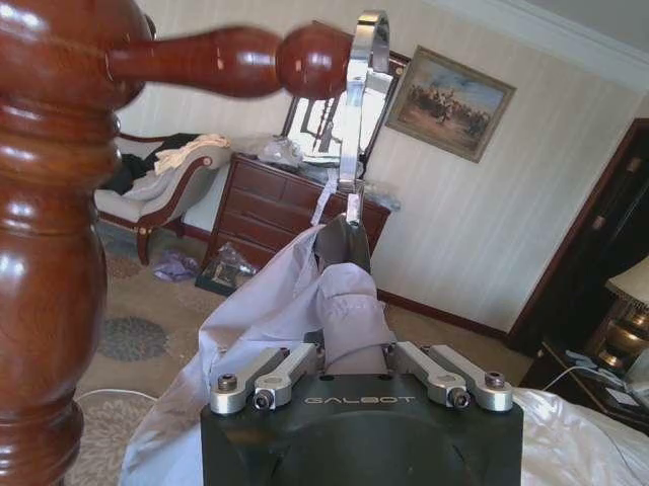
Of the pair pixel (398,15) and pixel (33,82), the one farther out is pixel (398,15).
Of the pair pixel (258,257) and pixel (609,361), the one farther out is pixel (258,257).
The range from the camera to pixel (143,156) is 306 cm.
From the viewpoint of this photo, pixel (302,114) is 305 cm away.
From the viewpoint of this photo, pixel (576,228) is 327 cm away.
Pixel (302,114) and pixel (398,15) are 98 cm apart.
